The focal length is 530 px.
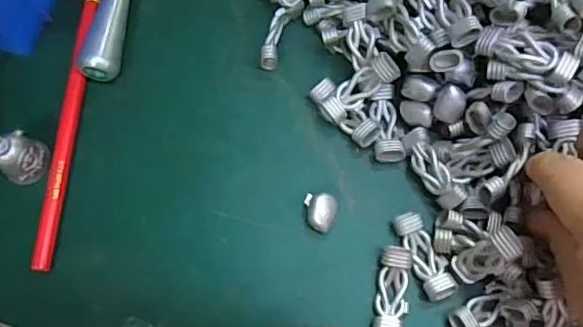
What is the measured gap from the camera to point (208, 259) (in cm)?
28.1

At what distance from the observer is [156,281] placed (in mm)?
278

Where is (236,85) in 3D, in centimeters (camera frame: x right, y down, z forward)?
(-3.2, -4.5, 30.6)

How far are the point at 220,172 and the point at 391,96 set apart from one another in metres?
0.10

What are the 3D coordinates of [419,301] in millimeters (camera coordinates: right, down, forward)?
(66, 71, 272)

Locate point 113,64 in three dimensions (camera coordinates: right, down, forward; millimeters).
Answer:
(-98, -55, 293)

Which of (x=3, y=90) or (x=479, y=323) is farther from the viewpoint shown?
(x=3, y=90)

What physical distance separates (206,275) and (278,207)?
0.05 meters

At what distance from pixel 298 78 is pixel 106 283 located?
153 mm

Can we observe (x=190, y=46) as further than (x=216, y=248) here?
Yes

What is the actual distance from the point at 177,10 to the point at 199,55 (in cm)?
3.4

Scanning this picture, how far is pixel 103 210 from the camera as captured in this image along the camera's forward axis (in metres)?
0.29

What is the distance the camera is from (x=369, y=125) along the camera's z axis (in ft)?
0.93

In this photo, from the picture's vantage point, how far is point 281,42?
0.31 metres

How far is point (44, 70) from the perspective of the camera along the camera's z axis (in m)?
0.32

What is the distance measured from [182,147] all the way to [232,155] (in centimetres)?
2.8

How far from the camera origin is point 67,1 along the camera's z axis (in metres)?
0.32

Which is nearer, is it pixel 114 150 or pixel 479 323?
pixel 479 323

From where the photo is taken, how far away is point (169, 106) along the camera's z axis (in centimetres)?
30.2

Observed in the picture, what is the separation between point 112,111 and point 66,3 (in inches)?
2.89

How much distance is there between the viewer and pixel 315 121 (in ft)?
0.98
